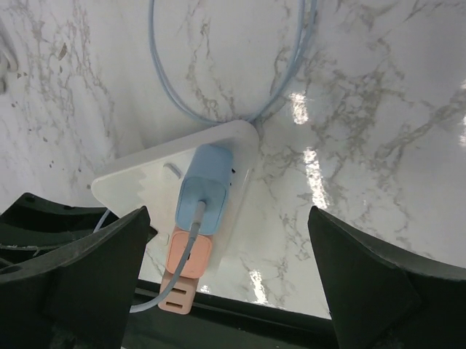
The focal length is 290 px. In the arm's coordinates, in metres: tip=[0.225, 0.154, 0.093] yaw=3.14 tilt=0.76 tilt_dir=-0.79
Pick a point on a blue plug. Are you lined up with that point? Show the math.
Blue plug: pixel (206, 181)
Spot straight below the gripper: (290, 170)
Offset right in the picture ≈ -0.019 m
Offset up in the picture ≈ 0.012 m (measured parallel to the ground, though from here the point appears below the landing spot)
Picture right, in the arm's axes = (cos(yaw), sin(yaw)) = (cos(3.14), sin(3.14)) = (-1.000, 0.002)
Picture up, in the arm's axes = (-sin(yaw), cos(yaw)) = (-0.002, -1.000)
Move = offset right · picture right + offset up · picture up = -0.019 · (-1.000, 0.002) + 0.012 · (-0.002, -1.000) = (0.019, -0.012) m
Goal = tip + move = (0.225, 0.154) + (0.019, -0.012) = (0.244, 0.142) m
Distance to move = √(0.019² + (-0.012)²) = 0.022 m
Lined up (within 0.02 m)? 0.022 ≥ 0.02, so no
